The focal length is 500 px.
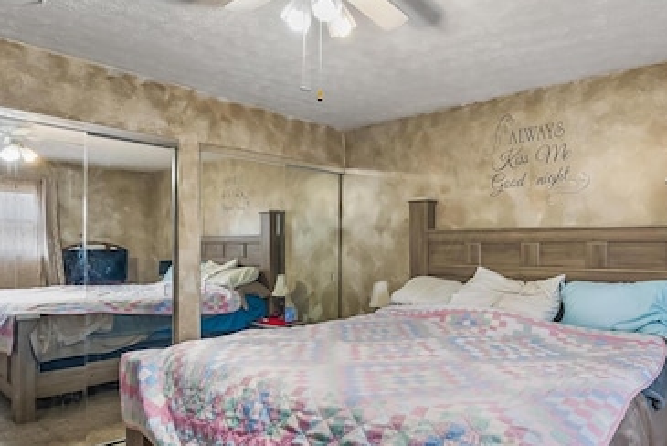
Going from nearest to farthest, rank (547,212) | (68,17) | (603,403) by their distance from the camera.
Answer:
1. (603,403)
2. (68,17)
3. (547,212)

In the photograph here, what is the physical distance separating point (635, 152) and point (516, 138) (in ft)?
2.69

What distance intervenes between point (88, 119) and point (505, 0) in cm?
249

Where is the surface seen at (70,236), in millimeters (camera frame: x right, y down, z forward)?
(-1545, 89, 3266)

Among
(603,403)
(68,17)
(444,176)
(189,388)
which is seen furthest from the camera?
(444,176)

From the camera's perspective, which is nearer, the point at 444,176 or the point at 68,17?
the point at 68,17

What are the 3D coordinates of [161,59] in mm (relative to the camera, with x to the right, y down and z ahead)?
(-973, -953, 3142)

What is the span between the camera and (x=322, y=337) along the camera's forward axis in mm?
2556

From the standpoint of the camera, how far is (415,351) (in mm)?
2197

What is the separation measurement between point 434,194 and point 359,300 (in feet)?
4.00

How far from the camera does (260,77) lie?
3381mm

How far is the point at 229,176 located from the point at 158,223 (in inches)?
24.9

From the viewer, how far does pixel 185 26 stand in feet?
8.80

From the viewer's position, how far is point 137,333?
3.55 meters

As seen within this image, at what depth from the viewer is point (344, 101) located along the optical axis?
12.6 ft

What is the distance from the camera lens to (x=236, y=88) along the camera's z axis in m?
3.65

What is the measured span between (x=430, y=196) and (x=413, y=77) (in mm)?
1063

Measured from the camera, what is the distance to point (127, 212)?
352 cm

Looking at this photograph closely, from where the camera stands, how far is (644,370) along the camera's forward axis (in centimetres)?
174

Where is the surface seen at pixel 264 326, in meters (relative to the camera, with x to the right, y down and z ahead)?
(-0.52, 0.83, 4.08)

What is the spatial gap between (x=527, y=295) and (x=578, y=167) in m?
0.92
